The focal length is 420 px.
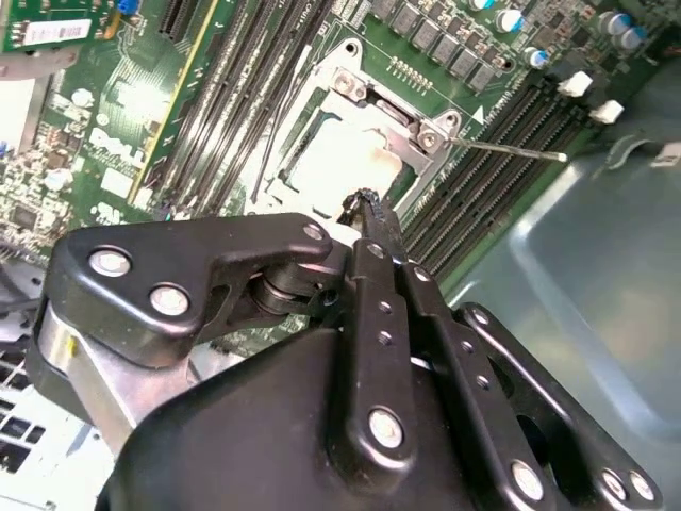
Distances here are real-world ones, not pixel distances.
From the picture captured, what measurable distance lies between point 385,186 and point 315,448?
0.516 feet

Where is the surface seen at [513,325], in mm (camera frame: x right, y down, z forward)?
(80, 34, 193)

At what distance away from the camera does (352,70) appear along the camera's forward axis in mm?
186

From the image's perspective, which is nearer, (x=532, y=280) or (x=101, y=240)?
(x=101, y=240)

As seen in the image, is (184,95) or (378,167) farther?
(378,167)

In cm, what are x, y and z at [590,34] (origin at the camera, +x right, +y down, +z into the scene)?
(10.8, -9.4, 18.0)

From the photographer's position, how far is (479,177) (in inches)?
8.29

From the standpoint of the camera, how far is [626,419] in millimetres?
132

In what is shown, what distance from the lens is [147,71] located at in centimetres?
18.8

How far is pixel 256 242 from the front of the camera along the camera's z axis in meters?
0.100

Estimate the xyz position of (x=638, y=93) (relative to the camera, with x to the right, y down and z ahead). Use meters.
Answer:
(0.139, -0.073, 0.193)

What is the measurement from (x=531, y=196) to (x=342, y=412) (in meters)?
0.189

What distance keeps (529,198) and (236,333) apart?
188mm

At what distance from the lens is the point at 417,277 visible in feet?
0.423

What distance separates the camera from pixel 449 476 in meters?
0.071

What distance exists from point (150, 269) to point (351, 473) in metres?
0.048

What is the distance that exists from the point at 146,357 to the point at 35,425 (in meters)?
0.234

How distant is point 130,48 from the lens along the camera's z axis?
18.3 cm

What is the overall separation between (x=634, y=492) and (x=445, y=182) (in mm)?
154

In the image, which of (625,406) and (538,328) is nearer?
(625,406)

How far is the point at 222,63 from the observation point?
182 millimetres

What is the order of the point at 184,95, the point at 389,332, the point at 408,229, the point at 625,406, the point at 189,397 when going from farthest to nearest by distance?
the point at 408,229
the point at 184,95
the point at 625,406
the point at 389,332
the point at 189,397

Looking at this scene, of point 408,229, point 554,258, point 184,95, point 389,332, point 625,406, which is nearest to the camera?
point 389,332
